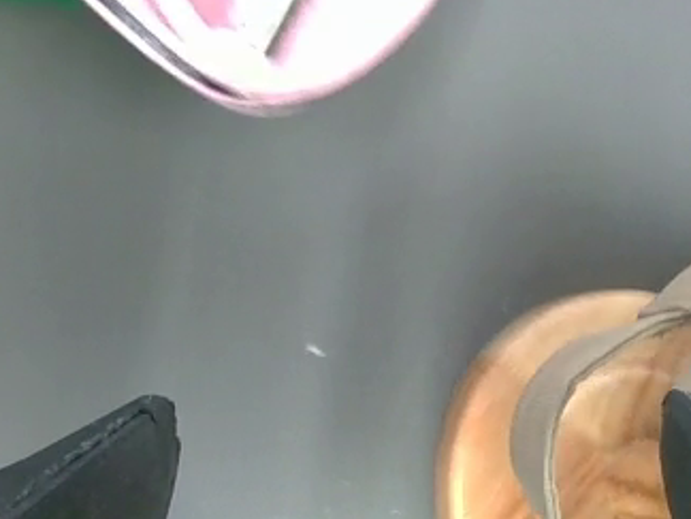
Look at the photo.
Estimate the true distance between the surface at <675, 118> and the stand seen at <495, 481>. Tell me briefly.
About 18 centimetres apart.
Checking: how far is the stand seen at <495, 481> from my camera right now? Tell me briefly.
Roughly 31 centimetres from the viewpoint.
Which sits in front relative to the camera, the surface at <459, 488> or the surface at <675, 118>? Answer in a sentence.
The nearer one is the surface at <459, 488>.
